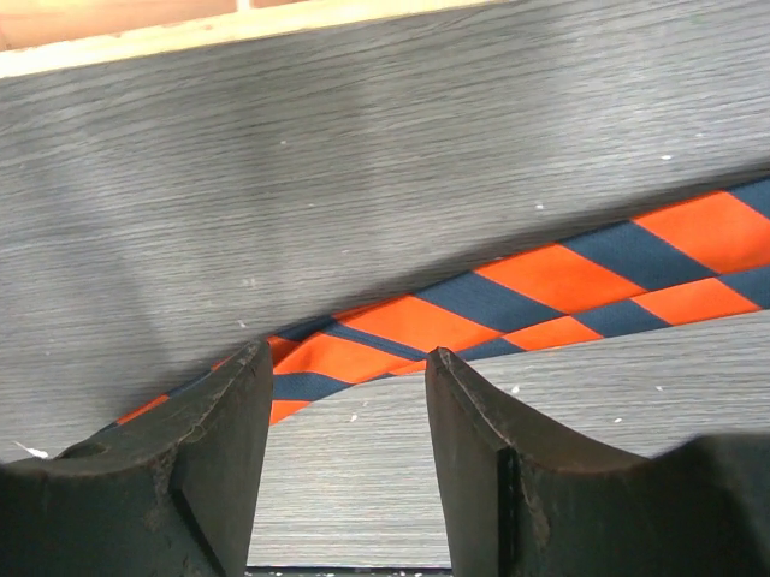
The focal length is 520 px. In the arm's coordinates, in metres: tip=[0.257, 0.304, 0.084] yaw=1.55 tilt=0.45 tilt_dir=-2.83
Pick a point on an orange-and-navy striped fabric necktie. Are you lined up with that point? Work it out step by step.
Orange-and-navy striped fabric necktie: at (763, 245)
Where the gripper would land: (377, 262)
Gap right in the picture ≈ 0.139 m
Gap up in the picture ≈ 0.018 m
Picture right, in the arm's axes = (cos(yaw), sin(yaw)) = (cos(1.55), sin(1.55)) = (0.021, 1.000)
Picture up, in the arm's axes = (-sin(yaw), cos(yaw)) = (-1.000, 0.021)
Move = gap right · picture right + gap up · picture up = 0.139 · (0.021, 1.000) + 0.018 · (-1.000, 0.021) = (-0.015, 0.139) m
Goal = tip + move = (0.257, 0.304) + (-0.015, 0.139) = (0.242, 0.443) m
Length of the move = √((-0.015)² + 0.139²) = 0.140 m
Lined up (within 0.02 m)? 0.140 ≥ 0.02, so no
